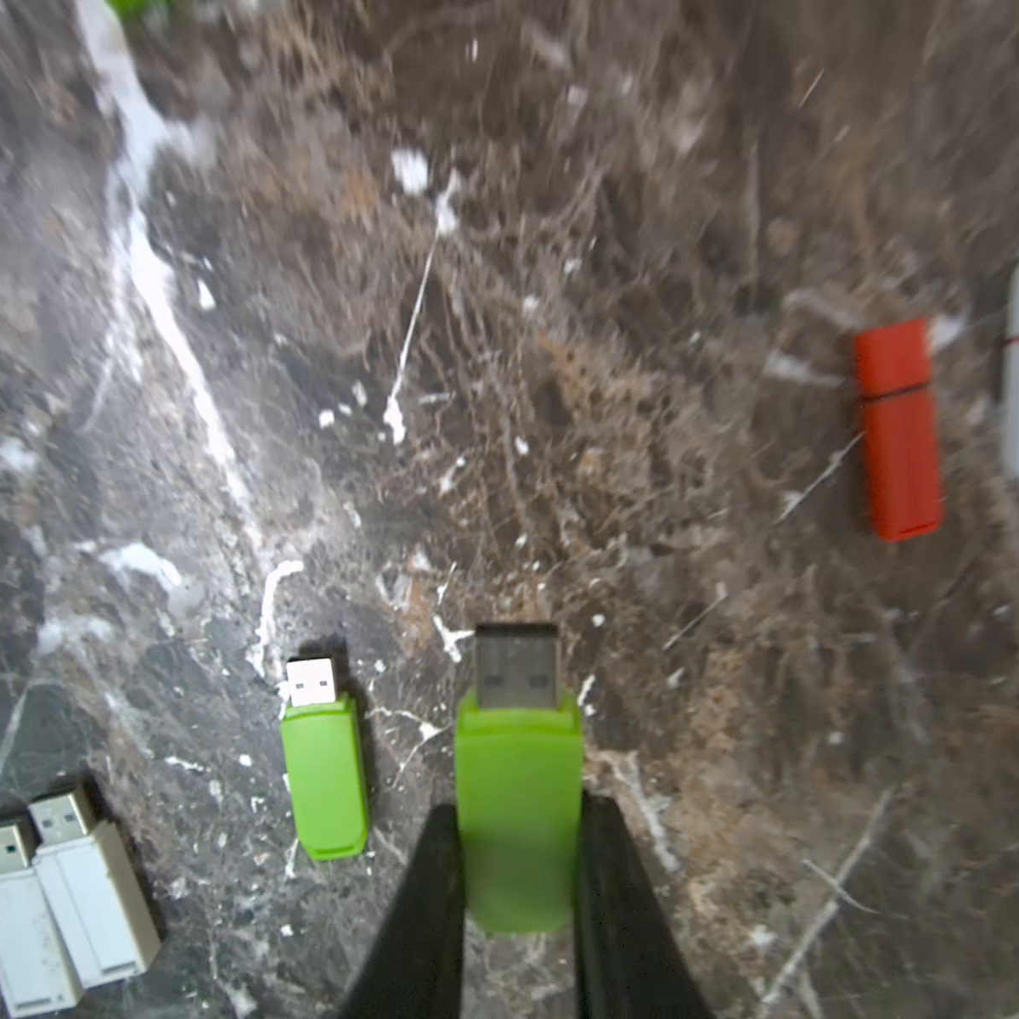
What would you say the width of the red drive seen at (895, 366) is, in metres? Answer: 0.019 m
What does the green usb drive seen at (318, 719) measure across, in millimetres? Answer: 19 mm
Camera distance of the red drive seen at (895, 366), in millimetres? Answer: 153 mm
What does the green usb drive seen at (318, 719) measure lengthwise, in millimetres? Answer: 55 mm
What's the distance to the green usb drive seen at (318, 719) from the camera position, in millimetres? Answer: 151 mm
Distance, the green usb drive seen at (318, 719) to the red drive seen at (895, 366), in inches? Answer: 7.0 in
